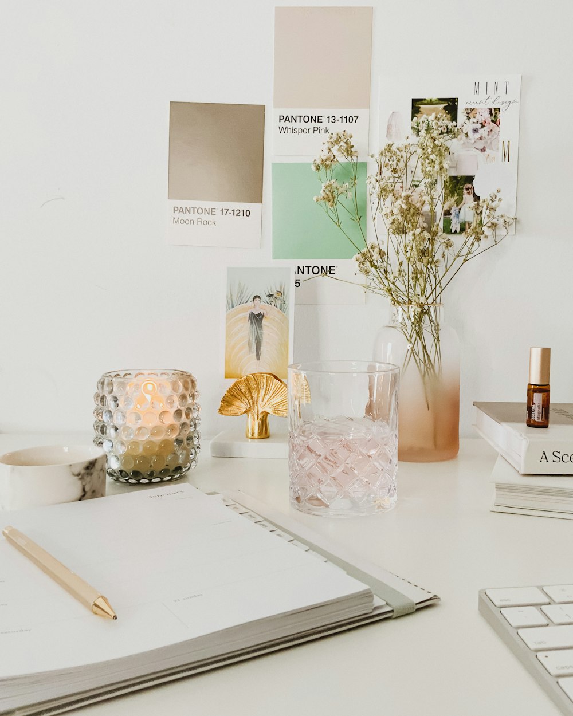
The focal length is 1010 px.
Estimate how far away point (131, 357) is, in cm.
104.4
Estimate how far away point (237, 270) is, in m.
1.027
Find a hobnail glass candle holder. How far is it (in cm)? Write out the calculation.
Position in the image: (148, 424)
Edges: (138, 371), (157, 481)
Size in pixels = sqrt((157 - 138)^2 + (481 - 371)^2) = 112 px
Physical size ≈ 9.6 cm
Depth = focal length * physical size / size in pixels = 1010 * 9.6 / 112 = 86.6 cm
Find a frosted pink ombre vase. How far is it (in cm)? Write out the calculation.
Position in the image: (423, 381)
Edges: (413, 305), (435, 461)
Size in pixels = sqrt((435 - 413)^2 + (461 - 305)^2) = 158 px
Physical size ≈ 14.5 cm
Depth = focal length * physical size / size in pixels = 1010 * 14.5 / 158 = 92.7 cm
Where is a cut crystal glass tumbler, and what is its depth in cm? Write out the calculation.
Position in the image: (343, 437)
Edges: (341, 515), (343, 361)
Size in pixels = sqrt((343 - 341)^2 + (515 - 361)^2) = 154 px
Physical size ≈ 12.1 cm
Depth = focal length * physical size / size in pixels = 1010 * 12.1 / 154 = 79.4 cm
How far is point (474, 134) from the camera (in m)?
1.012
